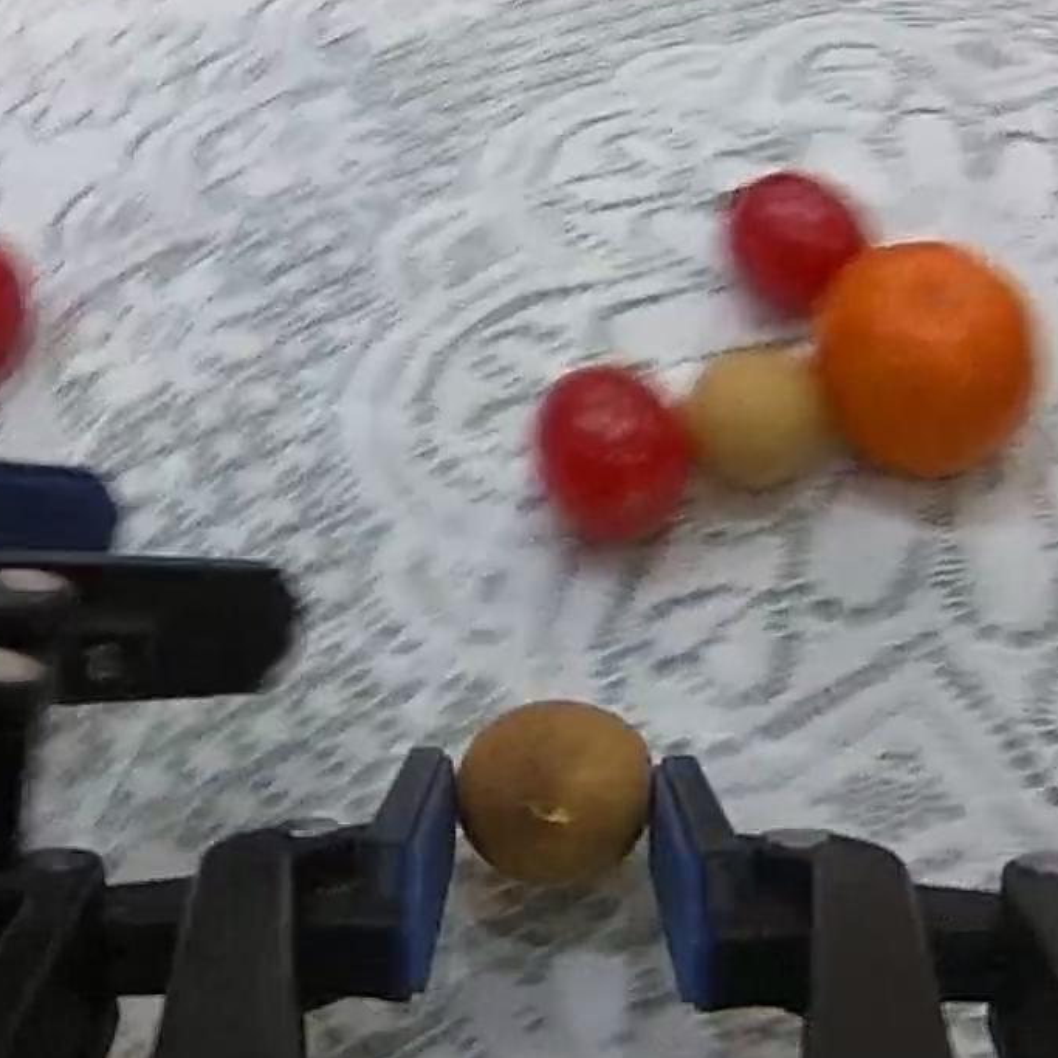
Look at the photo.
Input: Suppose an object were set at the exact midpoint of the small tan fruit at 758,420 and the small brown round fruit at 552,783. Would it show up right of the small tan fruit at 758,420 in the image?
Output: No.
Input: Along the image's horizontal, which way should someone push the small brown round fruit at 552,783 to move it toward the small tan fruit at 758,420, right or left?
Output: Right.
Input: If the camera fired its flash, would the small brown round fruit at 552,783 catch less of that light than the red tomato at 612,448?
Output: No.
